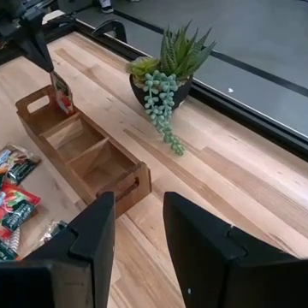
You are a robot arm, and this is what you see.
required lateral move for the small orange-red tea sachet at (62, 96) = Left
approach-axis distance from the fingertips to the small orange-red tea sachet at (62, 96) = 0.350 metres
